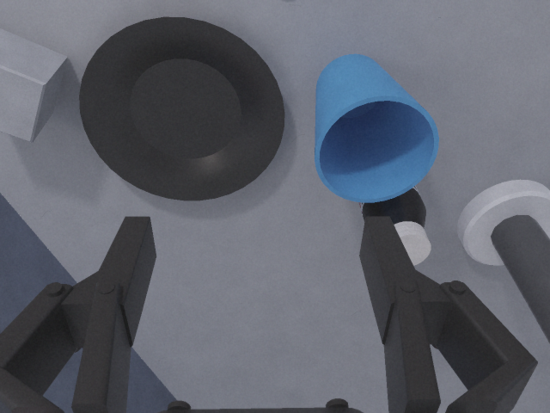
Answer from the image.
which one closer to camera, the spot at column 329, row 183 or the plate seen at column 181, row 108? spot at column 329, row 183
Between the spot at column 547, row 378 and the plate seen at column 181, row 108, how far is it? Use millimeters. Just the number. 585
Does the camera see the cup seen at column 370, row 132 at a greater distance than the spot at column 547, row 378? No
